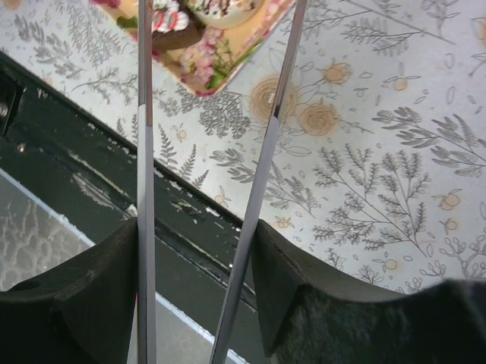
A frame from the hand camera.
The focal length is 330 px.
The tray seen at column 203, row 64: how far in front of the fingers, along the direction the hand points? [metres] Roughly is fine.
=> about 0.19 metres
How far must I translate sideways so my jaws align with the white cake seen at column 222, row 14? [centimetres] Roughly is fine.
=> right 2 centimetres
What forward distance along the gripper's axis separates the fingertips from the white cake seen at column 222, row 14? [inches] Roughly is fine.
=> about 7 inches
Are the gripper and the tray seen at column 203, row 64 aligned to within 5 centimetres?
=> yes
